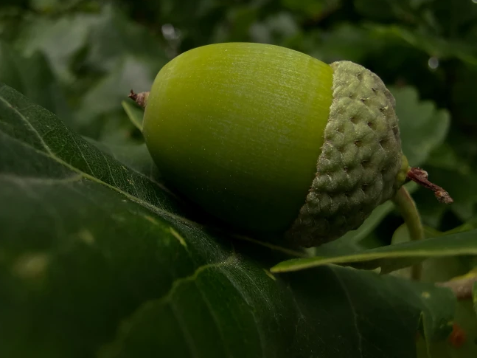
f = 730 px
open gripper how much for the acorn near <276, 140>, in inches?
I'd say 0.7 in.
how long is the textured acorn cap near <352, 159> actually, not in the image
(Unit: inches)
About 0.6 in, I think.
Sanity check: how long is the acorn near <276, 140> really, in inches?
I'd put the acorn near <276, 140> at 1.2 in.
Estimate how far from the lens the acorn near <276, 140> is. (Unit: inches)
2.6 in or so.
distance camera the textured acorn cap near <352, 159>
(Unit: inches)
Roughly 2.7 in.
